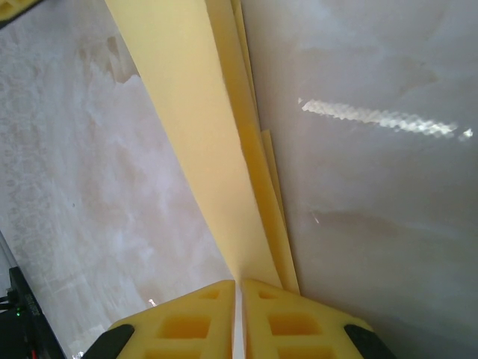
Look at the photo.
> Estimate the left/right move needed to align the gripper with the layered folds seen at column 202, row 135. Tell me briefly.
About 1.2 cm left.
> From the tips of the fingers, how far forward along the approach axis is the layered folds seen at column 202, row 135? Tell me briefly.
Roughly 1.9 cm ahead of the tips.
